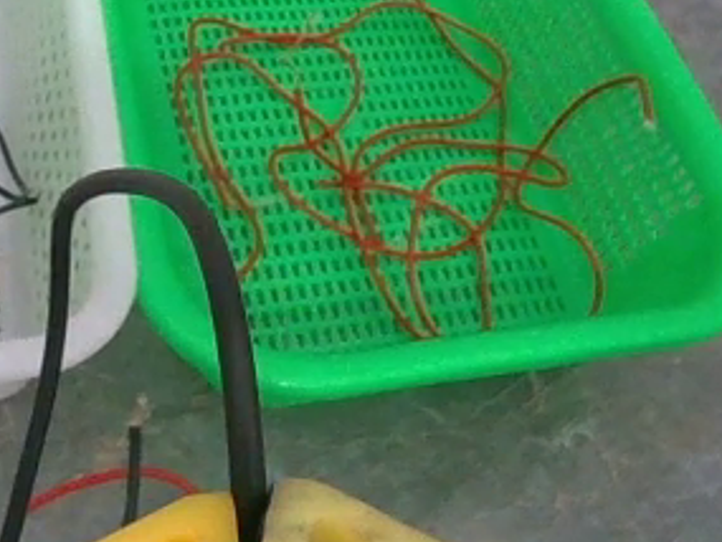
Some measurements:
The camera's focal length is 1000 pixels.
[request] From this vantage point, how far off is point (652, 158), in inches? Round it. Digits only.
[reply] 18
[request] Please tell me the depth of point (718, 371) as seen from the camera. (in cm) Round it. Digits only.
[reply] 50
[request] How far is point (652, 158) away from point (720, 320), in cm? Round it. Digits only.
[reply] 10
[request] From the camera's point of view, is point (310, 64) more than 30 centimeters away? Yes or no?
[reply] Yes.
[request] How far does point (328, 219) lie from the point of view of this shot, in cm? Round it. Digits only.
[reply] 48
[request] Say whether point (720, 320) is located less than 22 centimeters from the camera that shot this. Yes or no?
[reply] No.
